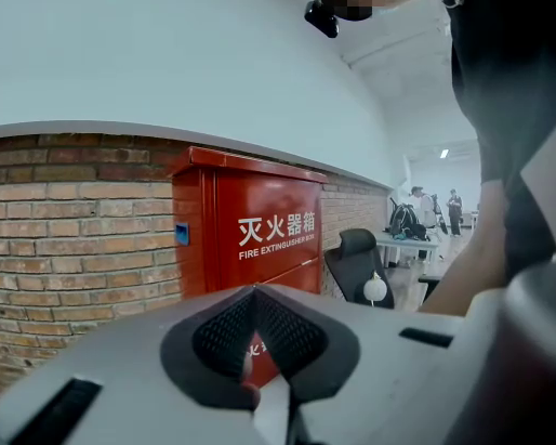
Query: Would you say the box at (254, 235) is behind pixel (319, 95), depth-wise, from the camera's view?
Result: no
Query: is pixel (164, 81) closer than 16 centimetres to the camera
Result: no
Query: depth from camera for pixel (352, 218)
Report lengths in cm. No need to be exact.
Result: ~157 centimetres
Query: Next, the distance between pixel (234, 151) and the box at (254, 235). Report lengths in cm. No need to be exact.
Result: ~51 centimetres
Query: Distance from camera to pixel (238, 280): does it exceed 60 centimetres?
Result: no
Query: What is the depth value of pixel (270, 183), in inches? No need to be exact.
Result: ~12 inches
